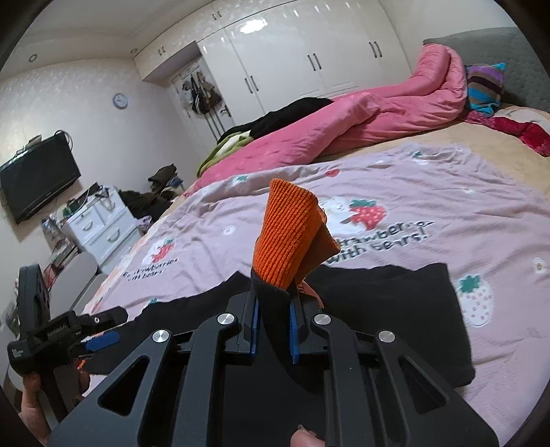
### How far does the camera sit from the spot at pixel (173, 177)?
220.7cm

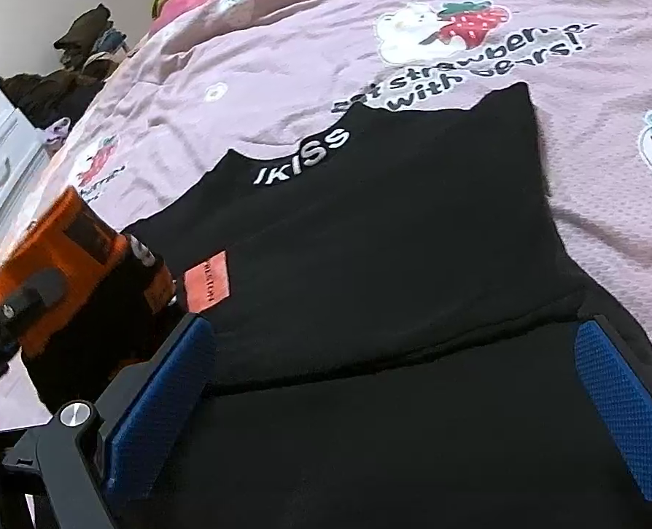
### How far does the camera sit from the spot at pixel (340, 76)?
44.3cm

